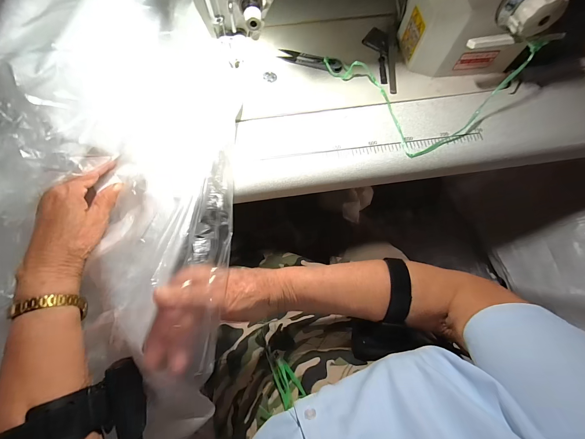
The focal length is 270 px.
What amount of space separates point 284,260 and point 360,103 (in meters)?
0.291

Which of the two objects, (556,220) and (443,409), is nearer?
(443,409)

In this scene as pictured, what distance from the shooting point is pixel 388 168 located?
356 millimetres

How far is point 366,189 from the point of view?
52.9 centimetres

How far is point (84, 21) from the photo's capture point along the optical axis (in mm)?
274

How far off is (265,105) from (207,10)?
12.6 cm

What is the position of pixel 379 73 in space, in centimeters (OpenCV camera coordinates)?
(12.8, -21.4, 39.0)

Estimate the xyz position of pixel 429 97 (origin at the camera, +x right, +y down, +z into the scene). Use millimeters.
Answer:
(195, -174, 380)

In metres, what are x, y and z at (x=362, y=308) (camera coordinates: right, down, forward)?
(0.074, 0.093, 0.278)

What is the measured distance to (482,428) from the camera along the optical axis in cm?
16.4

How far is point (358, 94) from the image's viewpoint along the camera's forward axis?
386mm

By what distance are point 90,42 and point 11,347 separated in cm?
30.1

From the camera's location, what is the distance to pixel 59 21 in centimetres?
27.3

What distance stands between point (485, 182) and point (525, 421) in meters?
0.646

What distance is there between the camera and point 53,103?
27.3cm

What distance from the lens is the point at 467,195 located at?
0.710 metres

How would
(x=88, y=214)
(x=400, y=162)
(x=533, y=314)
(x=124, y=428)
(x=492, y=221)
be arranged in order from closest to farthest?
(x=533, y=314) → (x=124, y=428) → (x=88, y=214) → (x=400, y=162) → (x=492, y=221)

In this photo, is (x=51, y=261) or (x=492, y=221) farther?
(x=492, y=221)

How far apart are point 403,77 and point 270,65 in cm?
19.9

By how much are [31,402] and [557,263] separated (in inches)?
30.91

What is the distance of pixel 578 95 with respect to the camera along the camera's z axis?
15.04 inches

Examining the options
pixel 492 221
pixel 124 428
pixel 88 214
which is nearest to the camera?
pixel 124 428

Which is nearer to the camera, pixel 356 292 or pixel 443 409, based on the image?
pixel 443 409
